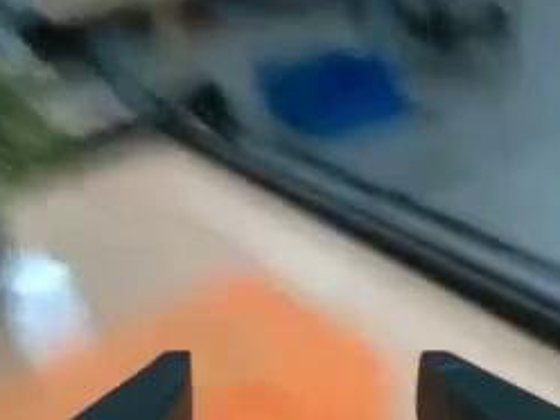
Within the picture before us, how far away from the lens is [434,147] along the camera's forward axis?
253.3cm

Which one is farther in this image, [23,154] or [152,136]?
[152,136]

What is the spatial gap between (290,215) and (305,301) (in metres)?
0.102

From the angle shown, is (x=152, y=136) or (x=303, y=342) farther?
(x=152, y=136)

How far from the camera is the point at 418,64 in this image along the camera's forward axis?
3212 millimetres

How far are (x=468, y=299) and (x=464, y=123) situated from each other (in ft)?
7.594

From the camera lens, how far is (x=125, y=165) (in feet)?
2.105

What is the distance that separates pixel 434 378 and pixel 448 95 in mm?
2900

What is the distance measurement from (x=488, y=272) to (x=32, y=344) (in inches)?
10.92

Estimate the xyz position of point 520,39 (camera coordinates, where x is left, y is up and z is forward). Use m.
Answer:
(-1.057, 0.749, 3.358)

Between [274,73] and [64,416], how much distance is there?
2.458m

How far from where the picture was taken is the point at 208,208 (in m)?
0.559

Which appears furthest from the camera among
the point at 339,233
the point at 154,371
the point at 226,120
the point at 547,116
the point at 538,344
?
the point at 547,116

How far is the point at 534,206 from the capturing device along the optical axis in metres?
2.159

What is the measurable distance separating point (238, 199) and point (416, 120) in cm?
223.9

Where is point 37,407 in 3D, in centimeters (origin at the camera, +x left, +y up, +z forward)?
(13.4, -10.9, 38.7)

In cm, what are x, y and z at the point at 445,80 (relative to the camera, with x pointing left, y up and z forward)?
(-66.1, 51.8, 303.0)

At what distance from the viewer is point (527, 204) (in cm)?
217.5

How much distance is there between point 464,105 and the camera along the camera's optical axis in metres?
2.797

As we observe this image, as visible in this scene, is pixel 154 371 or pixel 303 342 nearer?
pixel 154 371

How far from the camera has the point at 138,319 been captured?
0.448m

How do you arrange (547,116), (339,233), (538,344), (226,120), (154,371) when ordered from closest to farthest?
(154,371), (538,344), (339,233), (226,120), (547,116)

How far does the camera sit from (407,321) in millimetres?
429
